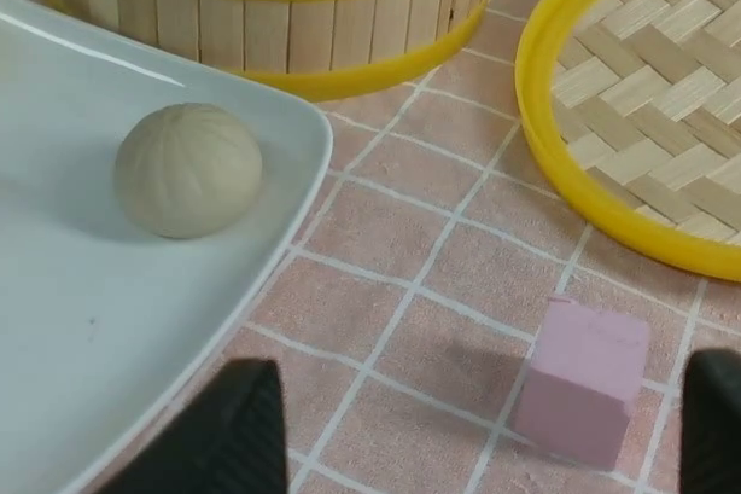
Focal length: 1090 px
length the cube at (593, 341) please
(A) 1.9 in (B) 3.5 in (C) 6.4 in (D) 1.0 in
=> (A)
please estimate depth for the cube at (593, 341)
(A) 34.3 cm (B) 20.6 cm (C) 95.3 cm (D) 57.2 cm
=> (A)
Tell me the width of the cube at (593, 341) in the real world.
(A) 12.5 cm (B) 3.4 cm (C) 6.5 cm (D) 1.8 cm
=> (B)
